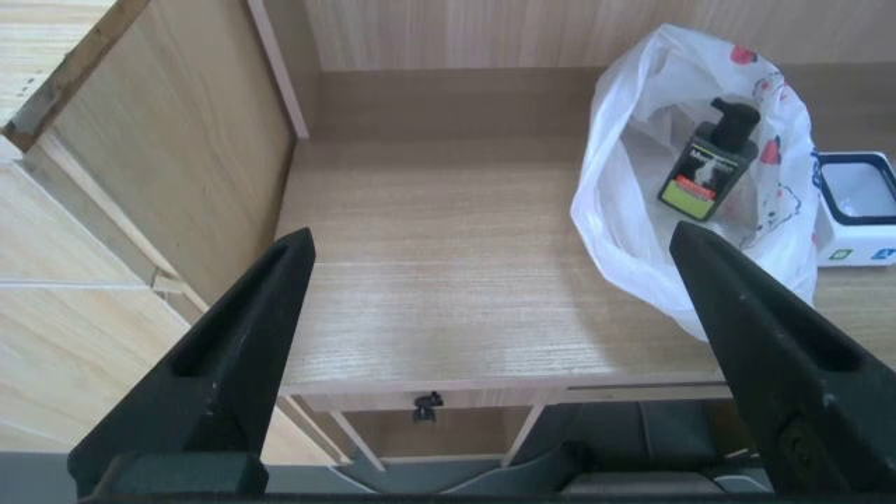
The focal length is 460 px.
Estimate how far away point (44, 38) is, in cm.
26.6
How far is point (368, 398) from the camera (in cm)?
49.7
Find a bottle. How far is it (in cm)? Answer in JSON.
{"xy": [720, 153], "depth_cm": 45.9}
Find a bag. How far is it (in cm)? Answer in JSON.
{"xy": [682, 69], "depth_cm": 51.8}
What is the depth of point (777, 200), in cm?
42.7
